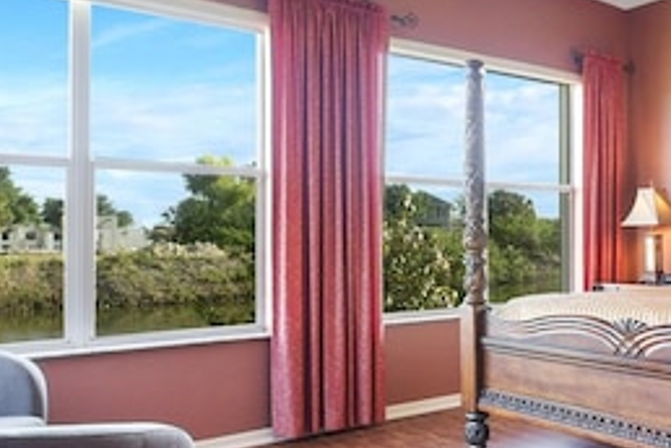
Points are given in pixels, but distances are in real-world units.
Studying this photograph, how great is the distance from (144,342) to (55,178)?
34.5 inches

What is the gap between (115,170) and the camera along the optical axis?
13.7 ft

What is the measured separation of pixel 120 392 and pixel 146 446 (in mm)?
2259

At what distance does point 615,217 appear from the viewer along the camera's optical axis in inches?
219

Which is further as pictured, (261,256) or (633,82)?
(633,82)

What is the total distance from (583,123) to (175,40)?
112 inches

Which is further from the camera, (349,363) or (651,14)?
(651,14)

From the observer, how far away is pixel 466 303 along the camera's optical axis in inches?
151

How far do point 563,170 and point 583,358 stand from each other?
279 centimetres

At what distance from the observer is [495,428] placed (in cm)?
437

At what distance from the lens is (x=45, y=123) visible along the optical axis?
4.06 m

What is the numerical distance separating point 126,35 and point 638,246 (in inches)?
148

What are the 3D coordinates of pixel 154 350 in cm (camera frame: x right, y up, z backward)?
(-83, -63, -414)

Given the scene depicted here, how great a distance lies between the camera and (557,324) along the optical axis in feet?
10.8

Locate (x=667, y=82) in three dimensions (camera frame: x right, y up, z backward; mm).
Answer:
(2490, 1080, -5437)

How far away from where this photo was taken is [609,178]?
18.2 feet

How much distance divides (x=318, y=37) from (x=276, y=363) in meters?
1.78

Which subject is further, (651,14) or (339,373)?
(651,14)

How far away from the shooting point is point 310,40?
437 centimetres

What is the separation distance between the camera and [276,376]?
432cm

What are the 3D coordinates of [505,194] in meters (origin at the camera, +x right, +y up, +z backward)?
(1.23, 0.21, -5.41)
